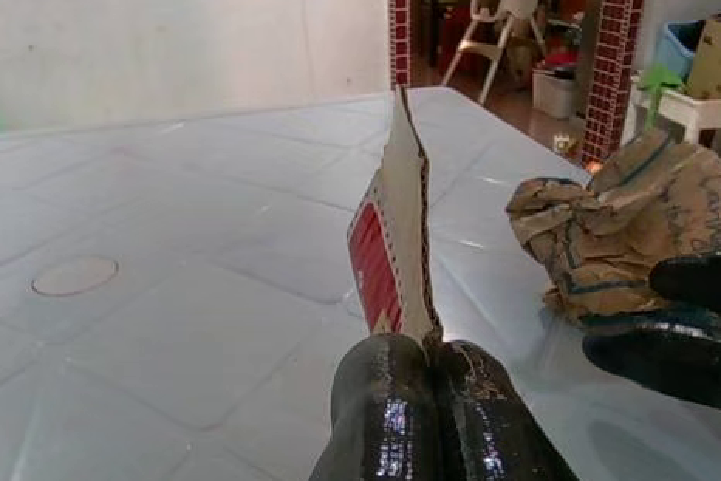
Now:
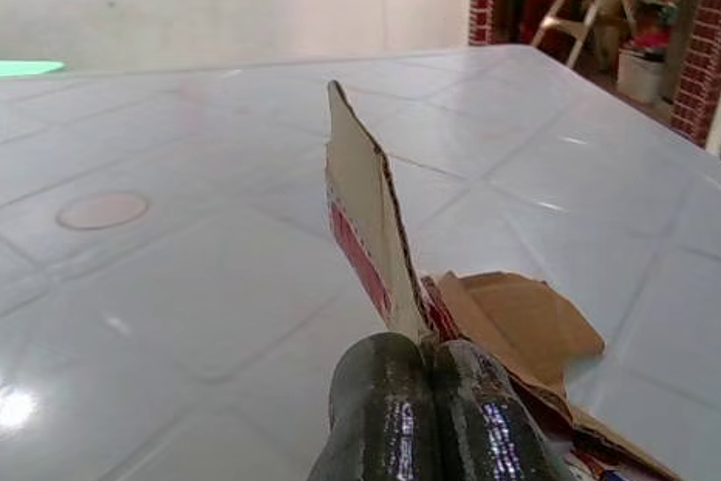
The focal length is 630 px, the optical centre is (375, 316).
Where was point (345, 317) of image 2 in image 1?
[312, 362]
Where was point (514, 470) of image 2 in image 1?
on the gripper
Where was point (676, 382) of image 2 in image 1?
[587, 394]
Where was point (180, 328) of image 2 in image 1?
[167, 382]
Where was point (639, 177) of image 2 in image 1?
hidden
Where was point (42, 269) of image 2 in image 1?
[28, 337]
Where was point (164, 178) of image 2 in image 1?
[126, 240]
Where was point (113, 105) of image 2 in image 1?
[62, 167]
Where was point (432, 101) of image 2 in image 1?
[365, 147]
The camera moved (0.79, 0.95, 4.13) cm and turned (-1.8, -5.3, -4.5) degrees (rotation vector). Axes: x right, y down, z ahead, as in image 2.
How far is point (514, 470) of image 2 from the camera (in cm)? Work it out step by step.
Same point in image 1: it moves with the camera, so can't triangulate
Depth ≈ 6.5 cm
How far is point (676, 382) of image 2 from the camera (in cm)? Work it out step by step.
Same point in image 1: (587, 394)
Lens distortion: small
Corrected for the turn = (587, 394) rotated by (1.8, 5.3, 4.5) degrees = (647, 396)
Disparity in x = 647 - 676 = -29 px
Pixels from centre = 647 - 375 = 272 px
Depth = (focal length * move right - pixels from centre * move ahead) / disparity = (630 * 0.79 - 272 * 4.13) / (-29) = (497.7 - 1123.36) / (-29) = -625.66 / (-29) = 21.6 cm
